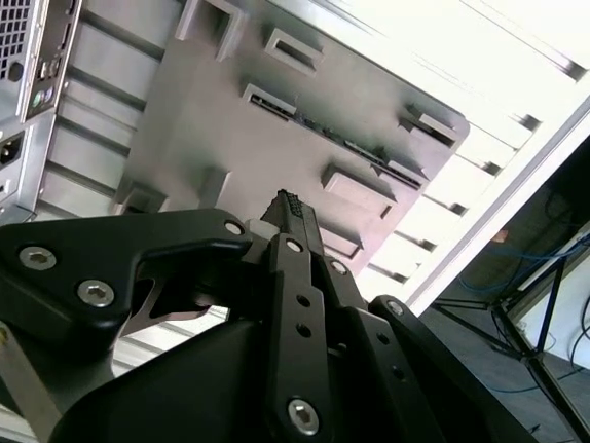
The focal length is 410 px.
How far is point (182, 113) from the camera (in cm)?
29.4
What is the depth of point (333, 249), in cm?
33.6
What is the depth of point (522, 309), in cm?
129.0
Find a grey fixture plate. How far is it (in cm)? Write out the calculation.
Pixel: (207, 149)
Edge pixels: (152, 88), (427, 183)
Span in pixels = √((427 - 152)² + (183 - 88)²) = 291 px
Actual span ≈ 20.6 cm
Depth = focal length · actual span / span in pixels = 410 · 20.6 / 291 = 29.0 cm
